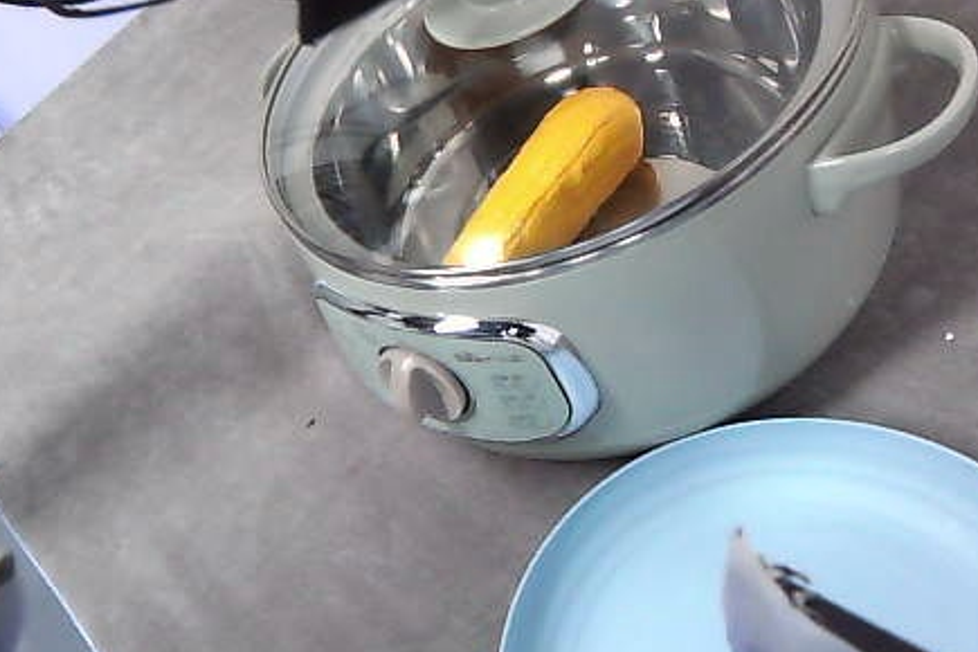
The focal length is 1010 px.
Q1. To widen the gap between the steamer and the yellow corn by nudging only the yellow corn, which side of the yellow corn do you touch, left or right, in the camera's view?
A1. right

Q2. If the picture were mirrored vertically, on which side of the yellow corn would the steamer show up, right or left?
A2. right

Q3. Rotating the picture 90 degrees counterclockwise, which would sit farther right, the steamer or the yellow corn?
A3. the steamer

